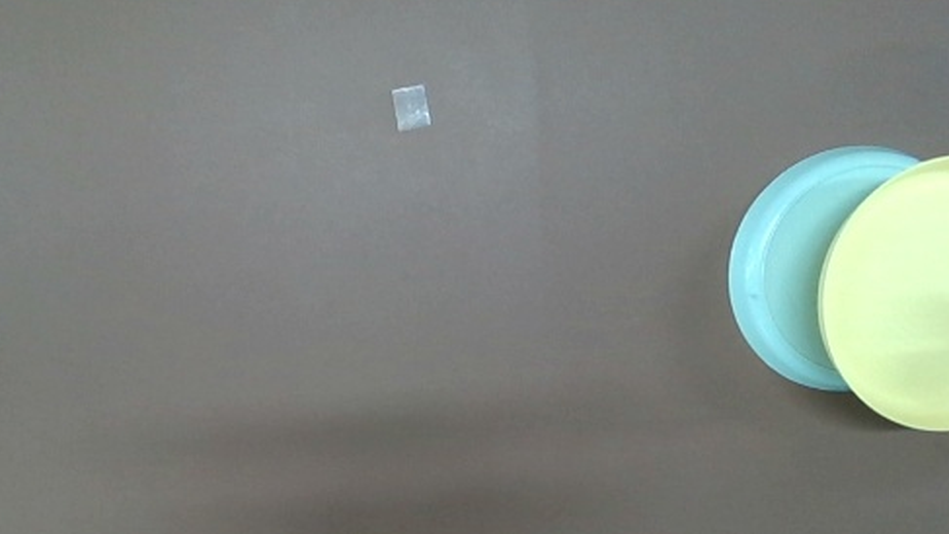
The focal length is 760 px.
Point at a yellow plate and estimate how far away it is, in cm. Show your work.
Position in the image: (909, 281)
Opposite edges: (909, 170), (909, 425)
Size in pixels = 425 - 170 = 255 px
True size: about 16.1 cm
Depth = focal length * true size / size in pixels = 760 * 16.1 / 255 = 48.0 cm
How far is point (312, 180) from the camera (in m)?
0.561
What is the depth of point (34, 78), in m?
0.558
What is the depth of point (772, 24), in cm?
53.3
